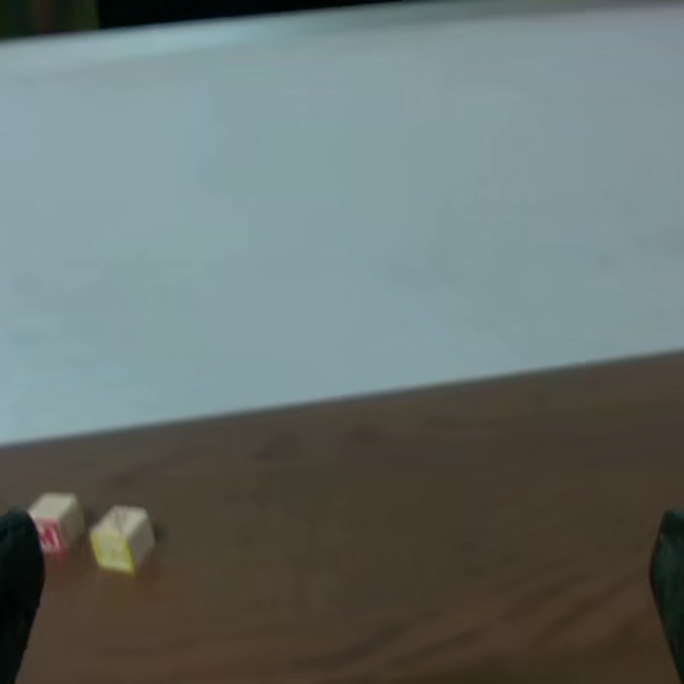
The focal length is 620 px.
1. How far do the arm's fingertips sit from the yellow cube at pixel (x=122, y=538)? I need it in centimetres.
37.7
